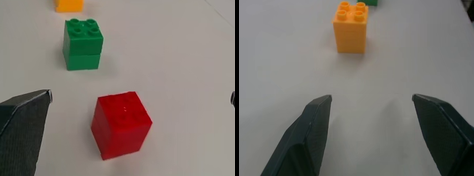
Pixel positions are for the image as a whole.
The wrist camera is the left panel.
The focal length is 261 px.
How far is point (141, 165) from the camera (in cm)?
19.5
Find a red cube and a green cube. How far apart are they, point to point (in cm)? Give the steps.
Red cube: at (121, 123), depth ~ 17.5 cm
Green cube: at (82, 42), depth ~ 23.3 cm
Offset in the image plane ~ 7.2 cm
Depth offset = 23.3 - 17.5 = 5.8 cm
Total distance = sqrt(offset in the image plane**2 + depth offset**2) = sqrt(7.2**2 + 5.8**2) = 9.2 cm
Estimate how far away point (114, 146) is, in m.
0.183
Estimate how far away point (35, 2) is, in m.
0.317
